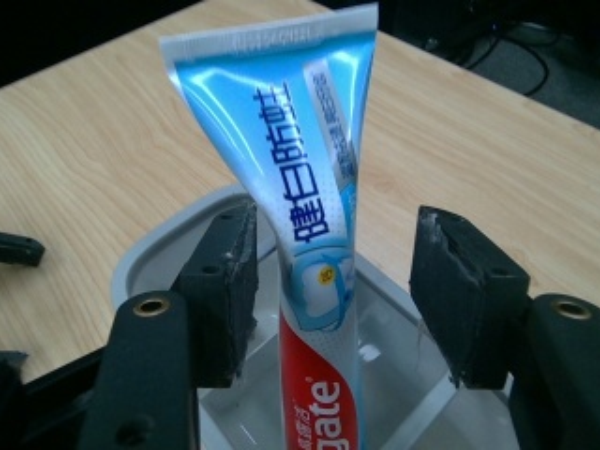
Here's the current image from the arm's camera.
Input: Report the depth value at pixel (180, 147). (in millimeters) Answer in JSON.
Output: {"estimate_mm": 355}
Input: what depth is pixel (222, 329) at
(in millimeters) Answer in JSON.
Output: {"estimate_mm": 75}
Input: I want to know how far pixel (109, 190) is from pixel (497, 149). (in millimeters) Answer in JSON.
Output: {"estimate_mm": 321}
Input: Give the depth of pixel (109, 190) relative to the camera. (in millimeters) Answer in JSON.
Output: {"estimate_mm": 329}
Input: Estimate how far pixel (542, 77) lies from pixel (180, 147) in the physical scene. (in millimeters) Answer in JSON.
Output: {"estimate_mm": 1555}
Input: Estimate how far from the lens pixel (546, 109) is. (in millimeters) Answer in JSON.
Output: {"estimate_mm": 365}
